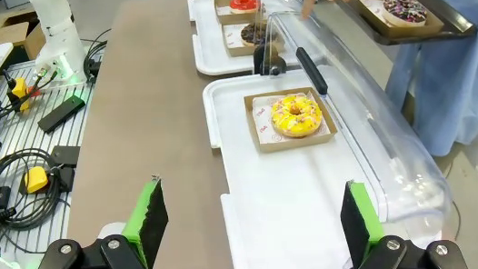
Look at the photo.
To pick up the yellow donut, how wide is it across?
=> Roughly 9.0 cm.
